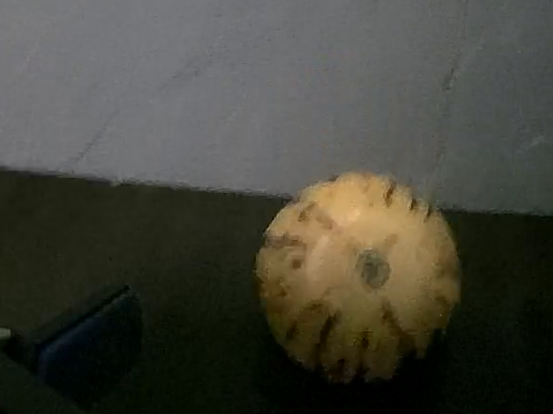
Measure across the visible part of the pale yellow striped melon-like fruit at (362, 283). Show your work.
Physical size ≈ 4.9 cm
Edges: (274, 217), (436, 338)
Apparent size = √((436 − 274)² + (338 − 217)²) = 202 px
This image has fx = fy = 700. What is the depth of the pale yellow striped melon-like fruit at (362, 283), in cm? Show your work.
Distance from the camera = focal length × physical size / apparent size = 700 × 4.9 / 202 = 17.0 cm
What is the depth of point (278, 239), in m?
0.163
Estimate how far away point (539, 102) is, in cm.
20.4
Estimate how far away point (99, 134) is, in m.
0.227
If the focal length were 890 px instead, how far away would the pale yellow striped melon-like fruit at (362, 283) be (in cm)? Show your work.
Distance from the camera = focal length × physical size / apparent size = 890 × 4.9 / 202 = 21.6 cm
